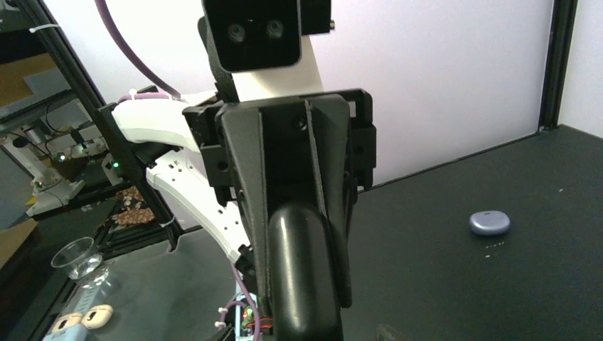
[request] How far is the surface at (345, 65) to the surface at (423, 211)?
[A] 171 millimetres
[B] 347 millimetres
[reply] B
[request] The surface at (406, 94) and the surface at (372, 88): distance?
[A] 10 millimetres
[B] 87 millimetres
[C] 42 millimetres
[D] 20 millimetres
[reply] B
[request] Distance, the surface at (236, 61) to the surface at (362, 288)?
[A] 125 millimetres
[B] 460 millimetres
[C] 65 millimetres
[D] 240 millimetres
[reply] B
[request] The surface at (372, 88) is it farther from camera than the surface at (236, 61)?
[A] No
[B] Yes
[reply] B
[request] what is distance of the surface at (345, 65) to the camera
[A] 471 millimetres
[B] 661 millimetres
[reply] B
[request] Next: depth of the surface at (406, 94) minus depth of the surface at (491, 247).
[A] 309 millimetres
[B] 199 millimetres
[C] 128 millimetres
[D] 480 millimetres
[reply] B
